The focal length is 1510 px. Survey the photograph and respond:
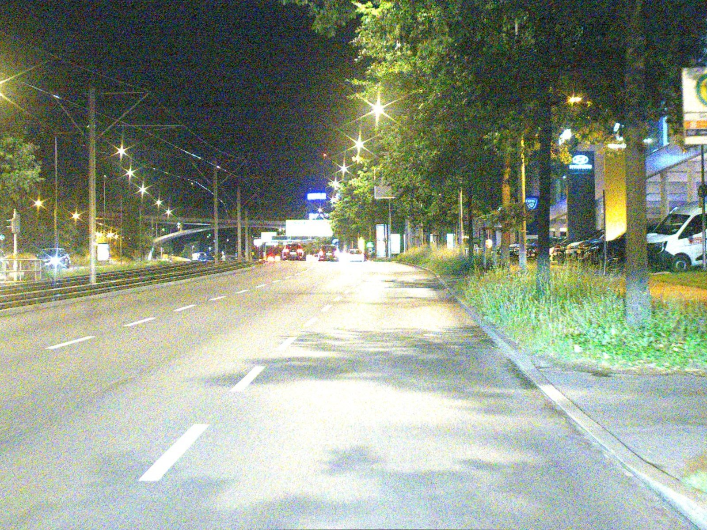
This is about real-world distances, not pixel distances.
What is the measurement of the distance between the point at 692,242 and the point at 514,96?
23737mm

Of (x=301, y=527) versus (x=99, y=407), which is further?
(x=99, y=407)

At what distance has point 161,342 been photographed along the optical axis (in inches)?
924

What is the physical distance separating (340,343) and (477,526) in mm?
15212

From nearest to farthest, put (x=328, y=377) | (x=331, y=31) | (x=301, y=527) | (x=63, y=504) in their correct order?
(x=301, y=527) → (x=63, y=504) → (x=328, y=377) → (x=331, y=31)

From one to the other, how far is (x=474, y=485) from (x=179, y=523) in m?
2.28

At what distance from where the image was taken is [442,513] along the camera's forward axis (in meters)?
8.81

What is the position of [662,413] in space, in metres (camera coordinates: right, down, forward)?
(2.82, 1.35, 13.80)

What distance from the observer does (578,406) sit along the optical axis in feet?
48.0

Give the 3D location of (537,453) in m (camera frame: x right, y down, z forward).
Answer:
(1.38, 1.41, 11.37)

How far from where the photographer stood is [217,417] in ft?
44.5

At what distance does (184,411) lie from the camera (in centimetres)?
1390

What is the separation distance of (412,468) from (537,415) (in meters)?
3.68

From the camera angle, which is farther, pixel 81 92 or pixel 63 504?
pixel 81 92

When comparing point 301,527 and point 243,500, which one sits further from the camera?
point 243,500

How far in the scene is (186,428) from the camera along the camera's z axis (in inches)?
498

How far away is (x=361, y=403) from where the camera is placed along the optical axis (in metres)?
15.1

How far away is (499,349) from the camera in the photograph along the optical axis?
2228 centimetres

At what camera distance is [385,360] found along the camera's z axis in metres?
20.2

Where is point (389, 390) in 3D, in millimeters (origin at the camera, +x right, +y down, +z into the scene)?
(382, 1334, 16248)

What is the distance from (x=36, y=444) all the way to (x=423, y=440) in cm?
304

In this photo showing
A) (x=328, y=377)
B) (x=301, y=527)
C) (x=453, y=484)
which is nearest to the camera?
(x=301, y=527)

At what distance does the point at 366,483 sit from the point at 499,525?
1.64m
